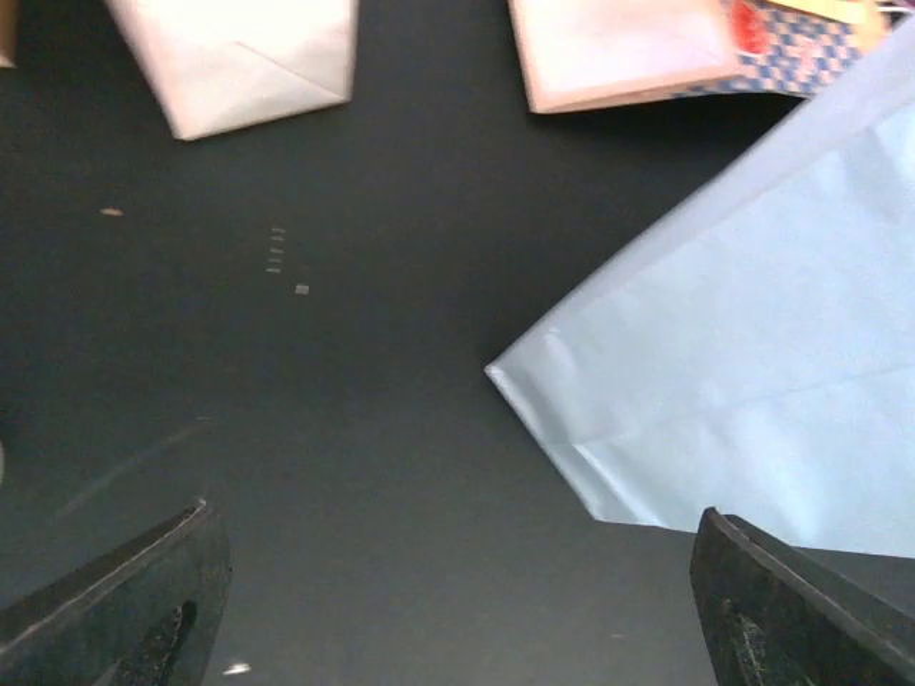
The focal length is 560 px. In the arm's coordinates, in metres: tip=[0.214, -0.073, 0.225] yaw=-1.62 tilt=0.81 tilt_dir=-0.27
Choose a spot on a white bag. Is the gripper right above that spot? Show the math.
White bag: pixel (729, 370)
Going straight down, the gripper lands at: (372, 540)
Offset right in the image ≈ 0.099 m
Offset up in the image ≈ 0.052 m
Image right, in the arm's axes = (cos(yaw), sin(yaw)) = (cos(-1.62), sin(-1.62)) = (-0.049, -0.999)
Image up, in the arm's axes = (-sin(yaw), cos(yaw)) = (0.999, -0.049)
Move = offset right * image right + offset up * image up = 0.099 * (-0.049, -0.999) + 0.052 * (0.999, -0.049) = (0.047, -0.101) m
New position = tip + move = (0.214, -0.073) + (0.047, -0.101) = (0.261, -0.174) m
Length of the move = sqrt(0.047^2 + (-0.101)^2) = 0.111 m
Lined up (within 0.02 m)? 0.111 >= 0.02, so no
